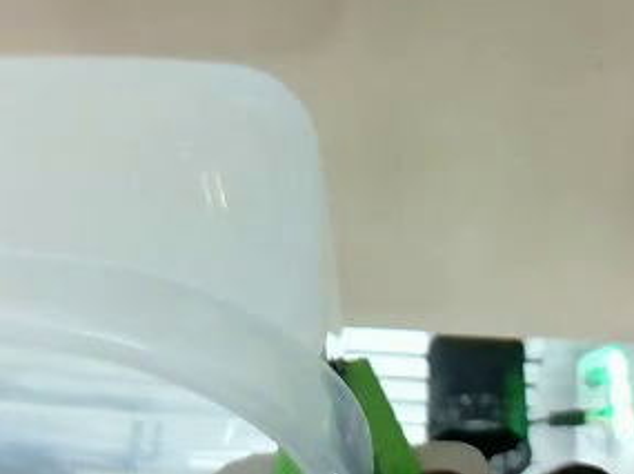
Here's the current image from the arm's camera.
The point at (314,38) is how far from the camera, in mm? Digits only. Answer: 320
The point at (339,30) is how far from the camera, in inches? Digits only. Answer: 12.5
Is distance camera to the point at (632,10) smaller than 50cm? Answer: yep
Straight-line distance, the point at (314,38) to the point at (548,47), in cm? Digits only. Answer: 9.5
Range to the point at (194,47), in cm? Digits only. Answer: 32.9
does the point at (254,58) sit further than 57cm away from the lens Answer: nope
